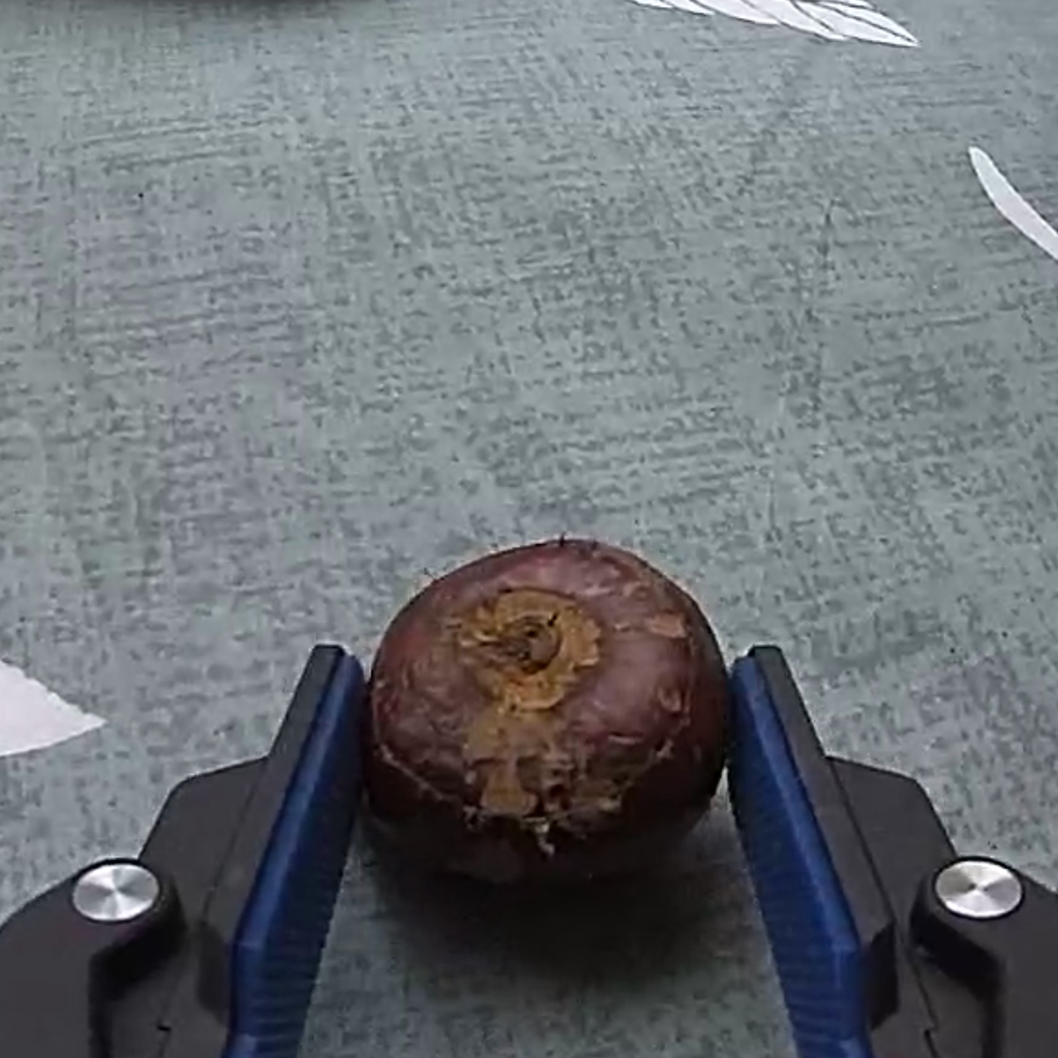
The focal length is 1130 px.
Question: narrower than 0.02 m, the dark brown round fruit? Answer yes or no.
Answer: no

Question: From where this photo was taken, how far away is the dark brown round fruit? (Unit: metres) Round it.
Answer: 0.11 m

